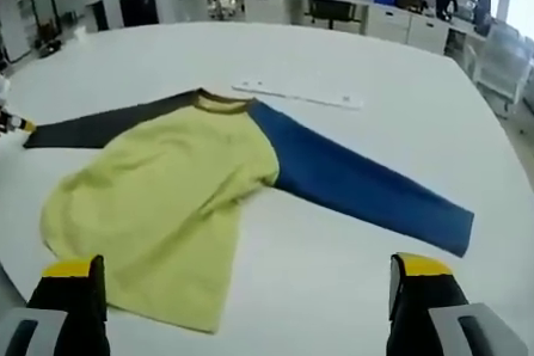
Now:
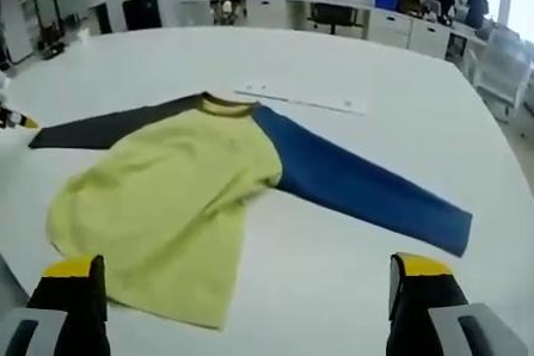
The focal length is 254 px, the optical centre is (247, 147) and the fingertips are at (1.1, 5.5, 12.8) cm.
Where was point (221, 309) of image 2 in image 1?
[215, 311]
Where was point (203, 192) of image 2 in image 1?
[199, 192]
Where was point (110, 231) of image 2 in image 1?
[104, 230]
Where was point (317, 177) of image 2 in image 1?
[315, 175]
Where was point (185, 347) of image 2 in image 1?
[180, 349]
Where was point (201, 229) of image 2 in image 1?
[196, 229]
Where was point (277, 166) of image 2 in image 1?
[274, 164]
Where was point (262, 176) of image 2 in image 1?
[258, 174]
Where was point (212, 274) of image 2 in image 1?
[206, 275]
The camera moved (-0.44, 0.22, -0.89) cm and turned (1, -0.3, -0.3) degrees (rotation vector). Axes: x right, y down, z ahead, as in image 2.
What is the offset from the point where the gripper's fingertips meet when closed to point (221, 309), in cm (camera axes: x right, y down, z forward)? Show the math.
Same point in image 1: (215, 311)
Lens distortion: too large to triangulate
Estimated depth ≈ 22.7 cm
Right of the camera ≈ -2.7 cm
Down from the camera ≈ 17.0 cm
From the fingertips = (right, down, depth) - fingertips = (-2.7, 17.0, 22.7) - (1.1, 5.5, 12.8) = (-3.8, 11.5, 9.9) cm
Between the fingers? no
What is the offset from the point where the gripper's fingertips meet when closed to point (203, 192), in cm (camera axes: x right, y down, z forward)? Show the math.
Same point in image 1: (199, 192)
Lens distortion: small
Corrected for the turn = (199, 192) rotated by (-1, 0.3, 0.3) degrees = (200, 196)
Disparity in y = 196 - 192 = 4 px, too small to triangulate
Estimated depth ≈ 34.0 cm
Right of the camera ≈ -6.0 cm
Down from the camera ≈ 6.2 cm
From the fingertips = (right, down, depth) - fingertips = (-6.0, 6.2, 34.0) - (1.1, 5.5, 12.8) = (-7.1, 0.7, 21.2) cm
Between the fingers? no
